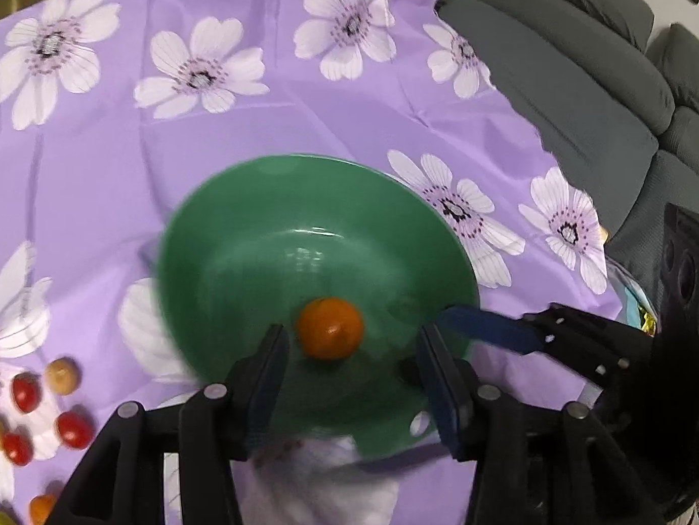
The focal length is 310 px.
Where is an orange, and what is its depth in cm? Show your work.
Position in the image: (330, 336)
Edges: (296, 334), (363, 324)
Span in the image = √((363 − 296)² + (334 − 324)²) = 68 px
Real span ≈ 4.7 cm
Distance from the camera = focal length × real span ÷ span in the image = 310 × 4.7 ÷ 68 = 21.4 cm
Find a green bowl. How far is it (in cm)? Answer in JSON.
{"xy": [234, 247], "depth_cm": 23.6}
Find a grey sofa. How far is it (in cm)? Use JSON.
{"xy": [583, 75], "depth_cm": 51.5}
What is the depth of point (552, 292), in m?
0.36
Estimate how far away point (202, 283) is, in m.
0.21
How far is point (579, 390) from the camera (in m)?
0.26
